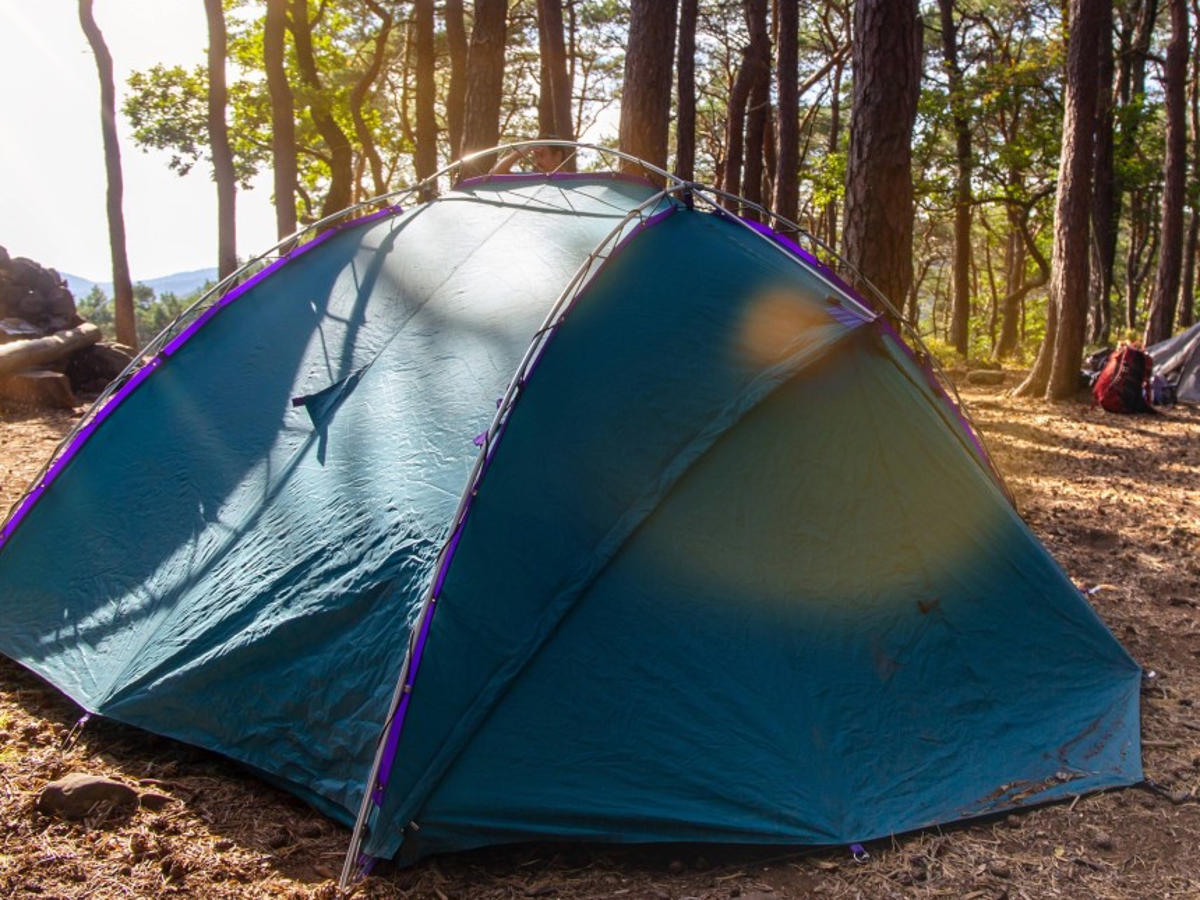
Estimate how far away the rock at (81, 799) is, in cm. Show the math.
Edges: (38, 796), (138, 796)
Physical size ~ 29.8 cm
Size in pixels = 138 - 38 = 100 px
Focal length ~ 1080 px
Distance = focal length * physical size / size in pixels = 1080 * 29.8 / 100 = 321.8 cm
